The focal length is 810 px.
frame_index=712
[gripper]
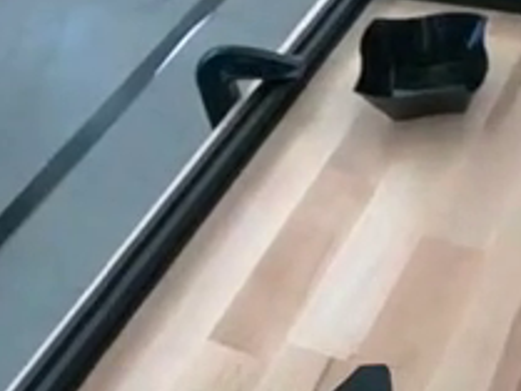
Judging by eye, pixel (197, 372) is 0.455 m from the camera.
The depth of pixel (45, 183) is 1.998 m.
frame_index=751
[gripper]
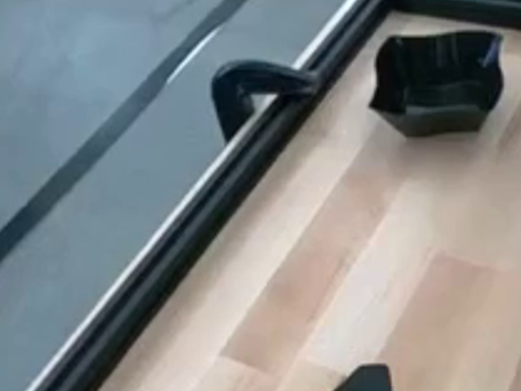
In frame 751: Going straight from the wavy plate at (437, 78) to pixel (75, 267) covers 1.351 m.
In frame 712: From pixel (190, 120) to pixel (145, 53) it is 0.354 m.
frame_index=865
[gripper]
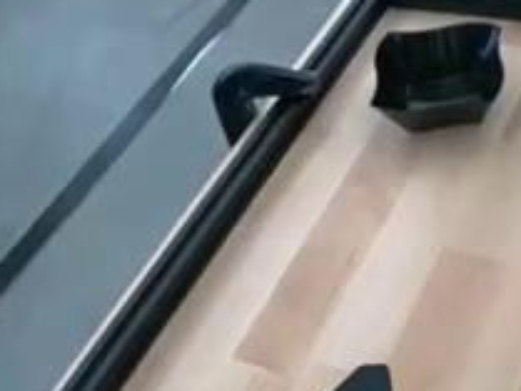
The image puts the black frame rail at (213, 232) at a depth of 0.534 m.
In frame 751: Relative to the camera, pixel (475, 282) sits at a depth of 0.457 m.
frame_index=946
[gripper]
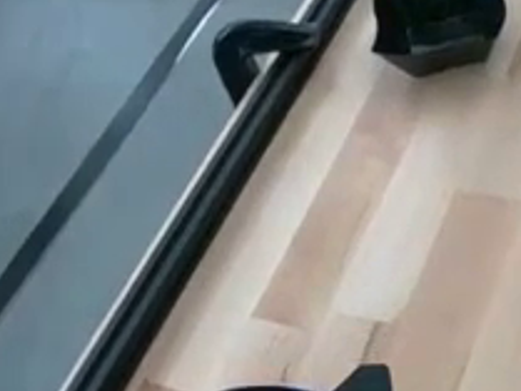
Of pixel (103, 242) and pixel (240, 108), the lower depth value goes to pixel (240, 108).
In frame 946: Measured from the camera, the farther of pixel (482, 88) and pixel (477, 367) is pixel (482, 88).
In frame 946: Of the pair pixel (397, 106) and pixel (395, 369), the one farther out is pixel (397, 106).
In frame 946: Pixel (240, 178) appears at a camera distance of 0.541 m.
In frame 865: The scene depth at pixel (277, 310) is 0.482 m.
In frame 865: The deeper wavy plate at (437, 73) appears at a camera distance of 0.563 m.
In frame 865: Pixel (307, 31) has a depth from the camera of 2.230 m.
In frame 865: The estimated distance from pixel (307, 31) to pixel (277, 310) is 1.824 m.
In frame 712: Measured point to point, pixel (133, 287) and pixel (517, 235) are 0.232 m apart.
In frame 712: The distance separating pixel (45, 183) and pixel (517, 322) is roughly 1.701 m.
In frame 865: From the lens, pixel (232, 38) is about 2.304 m away.
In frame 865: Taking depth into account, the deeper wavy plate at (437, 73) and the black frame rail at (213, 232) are 0.191 m apart.
